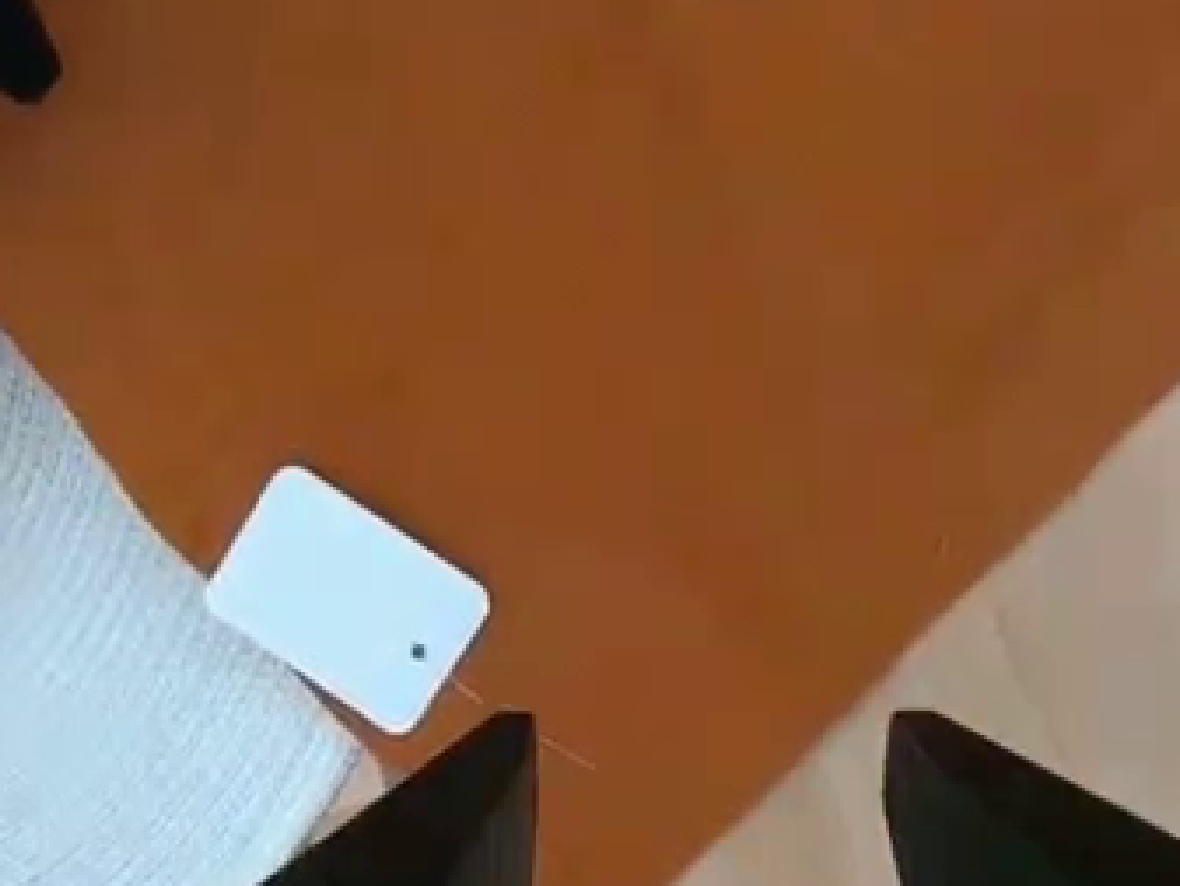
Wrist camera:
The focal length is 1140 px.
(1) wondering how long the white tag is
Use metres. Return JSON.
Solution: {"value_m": 0.052}
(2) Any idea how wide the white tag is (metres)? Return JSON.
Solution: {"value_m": 0.036}
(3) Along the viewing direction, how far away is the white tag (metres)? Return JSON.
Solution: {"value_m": 0.227}
